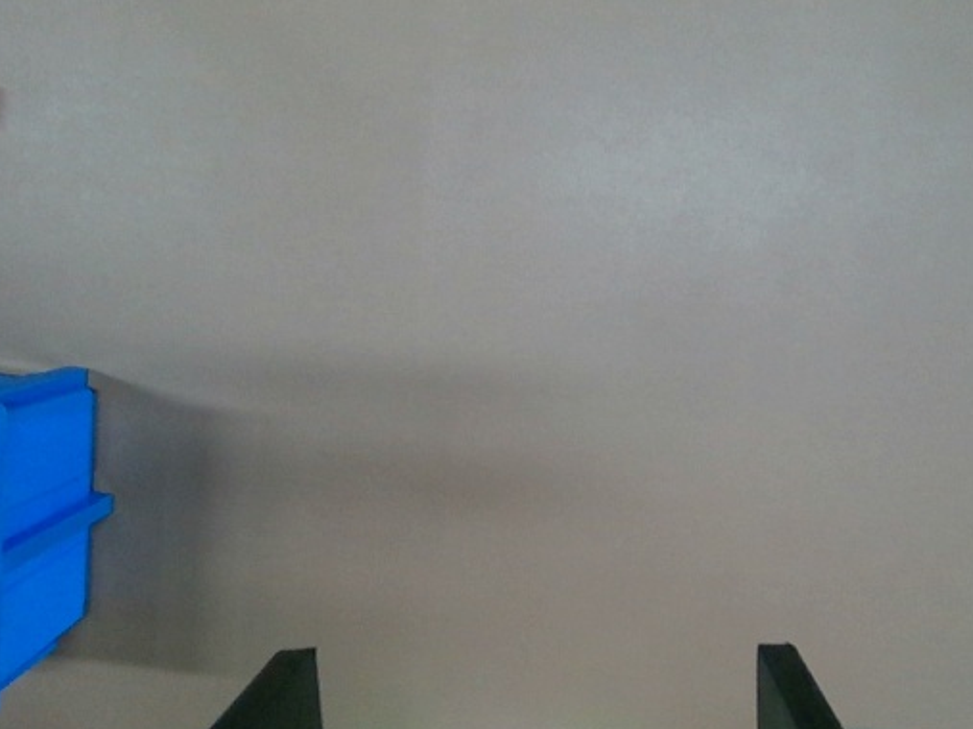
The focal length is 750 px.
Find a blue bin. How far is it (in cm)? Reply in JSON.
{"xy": [27, 538], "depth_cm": 58.2}
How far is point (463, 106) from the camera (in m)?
0.63
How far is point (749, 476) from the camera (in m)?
0.69
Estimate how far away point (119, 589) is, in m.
0.70
